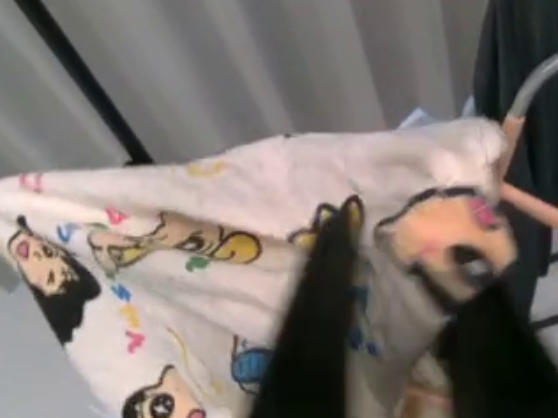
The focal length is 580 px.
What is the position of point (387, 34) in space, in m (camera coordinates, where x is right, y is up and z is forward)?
(0.272, 0.432, 1.423)

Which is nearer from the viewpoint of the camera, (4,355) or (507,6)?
(507,6)

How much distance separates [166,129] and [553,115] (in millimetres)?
1051

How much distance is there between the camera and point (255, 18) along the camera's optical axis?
4.397 ft

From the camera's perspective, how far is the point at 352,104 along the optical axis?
1.584m

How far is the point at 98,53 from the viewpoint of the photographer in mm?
1356

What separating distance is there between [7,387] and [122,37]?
0.944 metres

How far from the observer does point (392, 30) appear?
55.86 inches

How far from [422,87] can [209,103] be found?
1.907ft

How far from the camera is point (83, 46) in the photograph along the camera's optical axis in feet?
4.372

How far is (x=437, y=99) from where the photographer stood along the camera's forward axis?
158.8 cm

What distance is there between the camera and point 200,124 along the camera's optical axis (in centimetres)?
154.4

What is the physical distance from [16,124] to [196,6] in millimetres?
520

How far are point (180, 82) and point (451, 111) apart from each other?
2.414 ft

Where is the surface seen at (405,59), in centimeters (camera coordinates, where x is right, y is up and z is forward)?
(33.3, 39.1, 149.2)

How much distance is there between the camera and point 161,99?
1.473 metres

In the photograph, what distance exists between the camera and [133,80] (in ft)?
4.657

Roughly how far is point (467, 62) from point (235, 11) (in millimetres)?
606

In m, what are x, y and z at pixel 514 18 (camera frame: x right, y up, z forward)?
(0.229, 0.185, 0.543)
